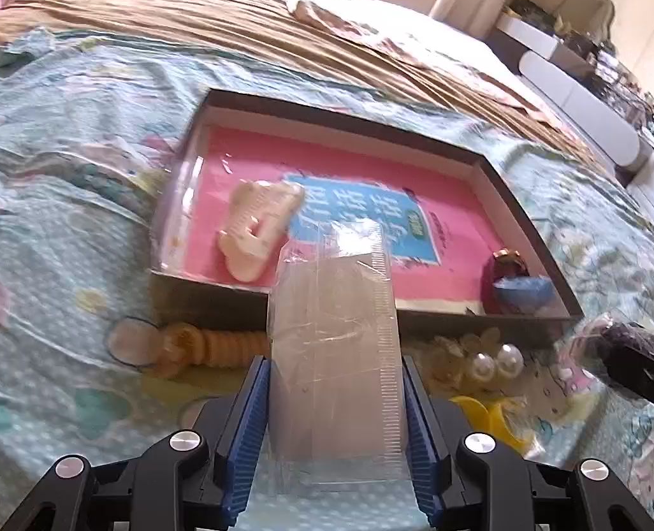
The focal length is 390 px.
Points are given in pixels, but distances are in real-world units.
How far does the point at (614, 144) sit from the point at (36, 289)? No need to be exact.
1.95 m.
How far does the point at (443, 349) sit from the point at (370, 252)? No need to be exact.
0.12 m.
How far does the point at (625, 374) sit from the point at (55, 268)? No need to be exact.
0.31 m.
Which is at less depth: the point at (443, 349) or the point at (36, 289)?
The point at (36, 289).
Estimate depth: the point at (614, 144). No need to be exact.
1.35 m.
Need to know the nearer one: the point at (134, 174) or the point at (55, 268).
The point at (55, 268).
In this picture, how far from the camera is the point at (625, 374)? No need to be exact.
0.15 m.
